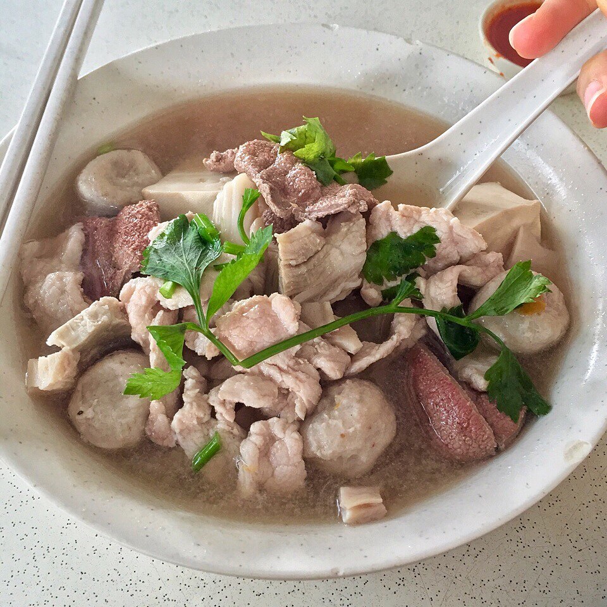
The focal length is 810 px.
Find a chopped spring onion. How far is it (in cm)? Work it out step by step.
Position in the image: (206, 453)
Edge pixels: (193, 470), (219, 433)
Span in pixels = √((219 - 193)² + (470 - 433)²) = 45 px
Real span ≈ 1.6 cm
Depth = focal length · real span / span in pixels = 810 · 1.6 / 45 = 28.8 cm
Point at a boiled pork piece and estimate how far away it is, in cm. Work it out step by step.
Position in the image: (289, 184)
Edge pixels: (212, 153), (364, 211)
Span in pixels = √((364 - 212)² + (211 - 153)²) = 163 px
Real span ≈ 6.2 cm
Depth = focal length · real span / span in pixels = 810 · 6.2 / 163 = 30.8 cm
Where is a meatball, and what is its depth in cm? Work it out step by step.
Position in the image: (349, 429)
Edge pixels: (321, 468), (377, 387)
Span in pixels = √((377 - 321)² + (468 - 387)²) = 98 px
Real span ≈ 3.4 cm
Depth = focal length · real span / span in pixels = 810 · 3.4 / 98 = 28.1 cm
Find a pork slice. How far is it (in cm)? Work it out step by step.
Position in the image: (421, 217)
Edge pixels: (372, 214), (484, 249)
Span in pixels = √((484 - 372)² + (249 - 214)²) = 117 px
Real span ≈ 4.4 cm
Depth = focal length · real span / span in pixels = 810 · 4.4 / 117 = 30.5 cm
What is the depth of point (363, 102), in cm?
37.3
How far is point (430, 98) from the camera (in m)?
0.36
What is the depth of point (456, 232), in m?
0.30
